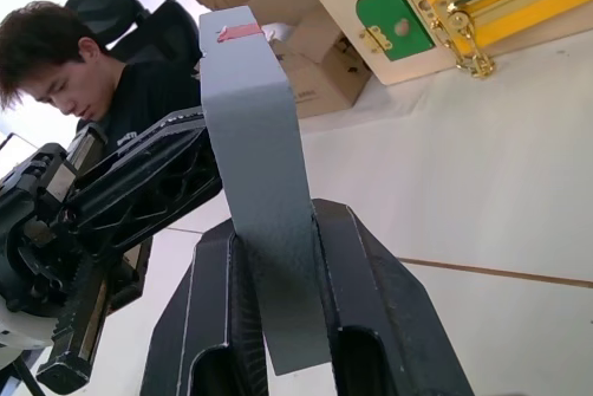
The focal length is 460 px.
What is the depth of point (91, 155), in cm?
18.5
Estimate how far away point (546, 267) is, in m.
0.24
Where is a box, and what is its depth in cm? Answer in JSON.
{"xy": [327, 76], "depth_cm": 46.9}
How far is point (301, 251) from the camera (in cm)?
9.0
